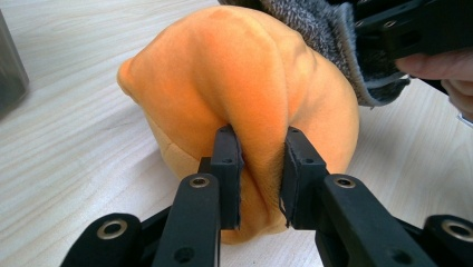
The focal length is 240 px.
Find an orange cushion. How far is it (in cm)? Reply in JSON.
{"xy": [234, 95], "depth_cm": 9.0}
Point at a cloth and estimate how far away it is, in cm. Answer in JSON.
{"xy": [329, 38], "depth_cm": 14.6}
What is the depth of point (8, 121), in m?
0.161
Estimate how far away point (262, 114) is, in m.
0.090
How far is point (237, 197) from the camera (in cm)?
8.0
